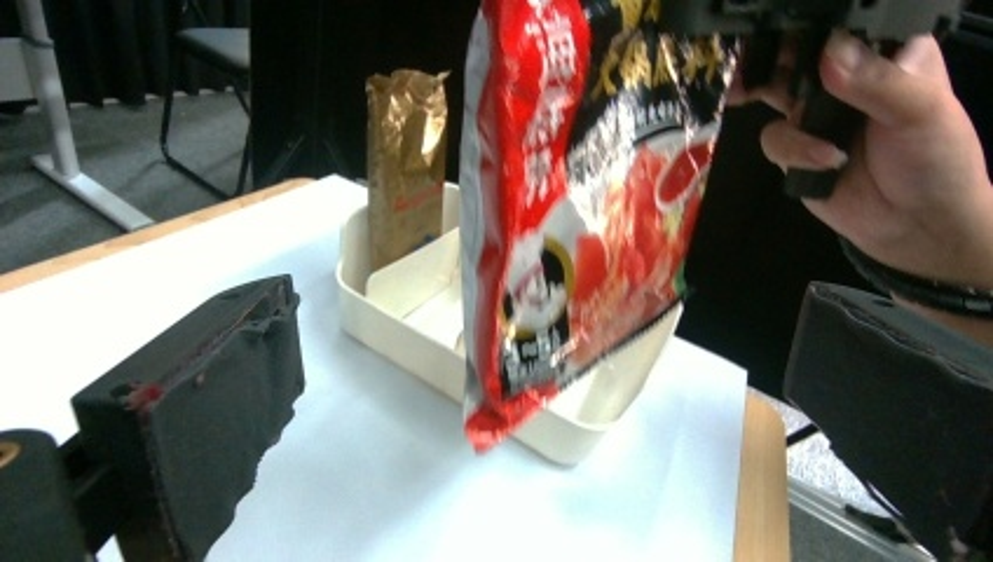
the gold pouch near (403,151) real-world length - 5.3 in
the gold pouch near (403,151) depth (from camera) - 14.0 in
